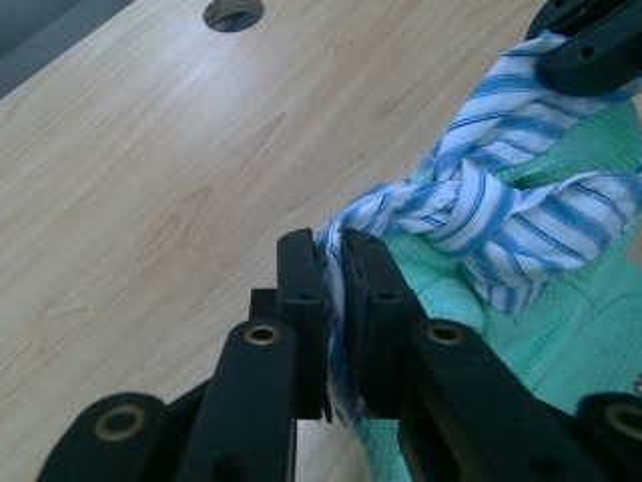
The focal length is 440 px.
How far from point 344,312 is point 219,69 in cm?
27.2

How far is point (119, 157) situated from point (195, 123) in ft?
0.18

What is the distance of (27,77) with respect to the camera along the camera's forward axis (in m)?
1.07

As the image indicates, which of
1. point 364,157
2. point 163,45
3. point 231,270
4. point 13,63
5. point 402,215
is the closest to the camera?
point 402,215

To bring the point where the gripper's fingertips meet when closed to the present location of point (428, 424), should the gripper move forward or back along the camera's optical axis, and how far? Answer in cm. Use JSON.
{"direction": "back", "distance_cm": 4.5}

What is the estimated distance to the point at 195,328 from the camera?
223 mm

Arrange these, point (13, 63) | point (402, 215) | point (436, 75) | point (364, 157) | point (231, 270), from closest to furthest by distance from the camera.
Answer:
1. point (402, 215)
2. point (231, 270)
3. point (364, 157)
4. point (436, 75)
5. point (13, 63)

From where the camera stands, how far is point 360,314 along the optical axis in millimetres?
79

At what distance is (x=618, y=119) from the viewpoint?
4.56 inches

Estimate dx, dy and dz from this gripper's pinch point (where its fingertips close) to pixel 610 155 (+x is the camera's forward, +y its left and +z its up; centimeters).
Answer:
(0.4, -7.5, 2.9)

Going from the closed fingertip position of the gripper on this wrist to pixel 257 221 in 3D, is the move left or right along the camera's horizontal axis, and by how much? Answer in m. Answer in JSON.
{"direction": "left", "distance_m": 0.036}

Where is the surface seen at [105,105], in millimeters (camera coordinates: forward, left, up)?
(298, 154, 97)

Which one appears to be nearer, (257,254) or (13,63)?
(257,254)

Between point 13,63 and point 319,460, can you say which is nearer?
point 319,460

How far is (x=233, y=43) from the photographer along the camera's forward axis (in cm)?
32.3

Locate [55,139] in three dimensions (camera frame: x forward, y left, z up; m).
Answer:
(0.284, 0.184, 0.070)

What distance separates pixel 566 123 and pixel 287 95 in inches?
8.33

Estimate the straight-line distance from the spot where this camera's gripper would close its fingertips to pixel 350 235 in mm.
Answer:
25

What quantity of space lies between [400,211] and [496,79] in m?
0.04

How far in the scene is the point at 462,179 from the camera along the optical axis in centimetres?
10.1

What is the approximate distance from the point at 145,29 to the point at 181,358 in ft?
0.87

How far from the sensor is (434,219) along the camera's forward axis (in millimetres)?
100

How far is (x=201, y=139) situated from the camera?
28.1 centimetres

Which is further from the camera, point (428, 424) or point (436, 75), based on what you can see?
point (436, 75)

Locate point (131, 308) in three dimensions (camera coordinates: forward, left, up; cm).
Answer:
(22.8, 10.3, -3.7)

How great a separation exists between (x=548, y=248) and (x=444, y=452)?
6.1 cm

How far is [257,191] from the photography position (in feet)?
0.86
